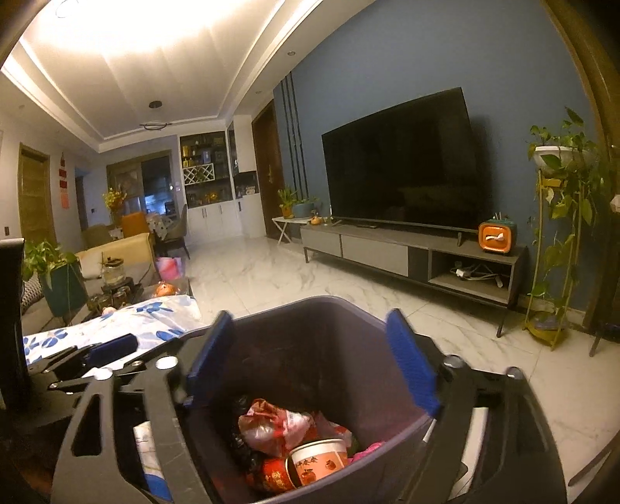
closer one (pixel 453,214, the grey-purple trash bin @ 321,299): The grey-purple trash bin @ 321,299
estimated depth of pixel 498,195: 1.04 meters
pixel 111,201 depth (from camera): 2.70 meters
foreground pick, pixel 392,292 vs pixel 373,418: Pixel 373,418
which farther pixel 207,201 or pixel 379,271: Pixel 207,201
